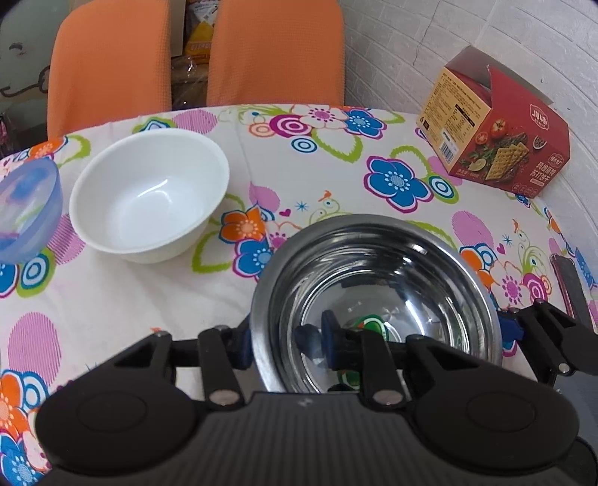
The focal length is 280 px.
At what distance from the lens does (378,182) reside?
0.28 m

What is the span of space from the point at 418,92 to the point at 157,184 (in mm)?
685

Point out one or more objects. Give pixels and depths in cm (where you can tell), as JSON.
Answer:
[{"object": "red cracker box", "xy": [497, 149], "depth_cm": 28.3}, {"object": "flowered tablecloth", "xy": [329, 179], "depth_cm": 26.4}, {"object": "round shiny steel bowl", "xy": [378, 295], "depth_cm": 17.6}, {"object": "translucent blue plastic bowl", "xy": [26, 209]}, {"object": "plain white ceramic bowl", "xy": [149, 197], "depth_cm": 20.6}]

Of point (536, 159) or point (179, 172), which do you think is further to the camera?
point (536, 159)

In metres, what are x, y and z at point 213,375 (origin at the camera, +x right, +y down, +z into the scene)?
(-0.026, 0.035, 0.068)

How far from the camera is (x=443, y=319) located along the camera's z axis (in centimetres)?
16.2

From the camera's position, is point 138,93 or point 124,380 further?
point 138,93

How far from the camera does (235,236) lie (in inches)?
8.10

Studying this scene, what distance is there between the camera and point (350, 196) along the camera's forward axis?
25.7cm

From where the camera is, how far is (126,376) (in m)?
0.06

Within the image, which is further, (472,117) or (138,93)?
(138,93)

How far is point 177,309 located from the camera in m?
0.17

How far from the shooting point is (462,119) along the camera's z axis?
0.28 meters

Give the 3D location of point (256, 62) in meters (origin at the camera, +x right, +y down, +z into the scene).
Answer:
(-0.136, -0.481, 0.596)

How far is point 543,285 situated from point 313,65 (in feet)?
2.41

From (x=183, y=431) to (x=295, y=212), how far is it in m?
0.20

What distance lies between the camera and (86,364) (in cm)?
12.6

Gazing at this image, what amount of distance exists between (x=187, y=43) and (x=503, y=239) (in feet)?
3.51
